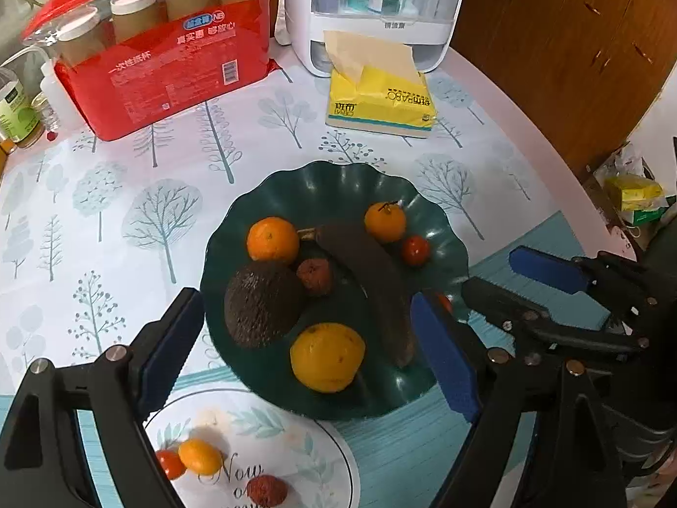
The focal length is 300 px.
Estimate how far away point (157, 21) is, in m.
0.262
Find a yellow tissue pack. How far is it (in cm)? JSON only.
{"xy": [377, 89], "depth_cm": 32.8}
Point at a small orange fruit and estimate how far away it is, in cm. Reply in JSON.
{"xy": [271, 239], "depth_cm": 24.7}
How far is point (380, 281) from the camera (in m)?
0.231
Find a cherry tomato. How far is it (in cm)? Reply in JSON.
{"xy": [416, 251], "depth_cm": 25.9}
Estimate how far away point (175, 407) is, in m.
0.203
